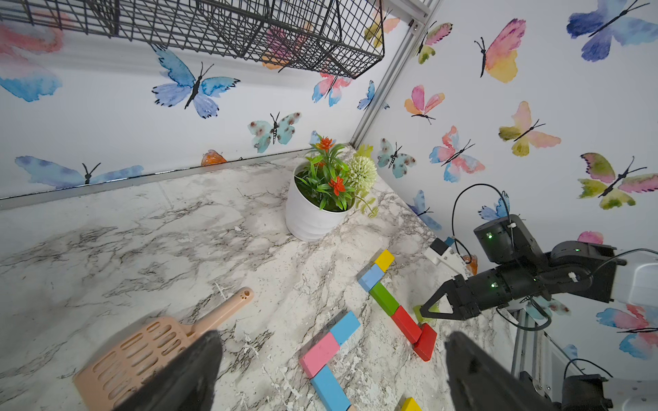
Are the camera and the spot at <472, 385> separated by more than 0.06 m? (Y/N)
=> Y
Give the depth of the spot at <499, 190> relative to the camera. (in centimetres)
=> 64.8 cm
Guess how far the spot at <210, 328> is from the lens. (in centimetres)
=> 31.6 cm
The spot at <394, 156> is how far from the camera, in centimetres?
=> 82.4 cm
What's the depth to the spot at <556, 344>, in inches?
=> 25.7 in
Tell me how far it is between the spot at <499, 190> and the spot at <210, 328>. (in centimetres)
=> 74.5 cm
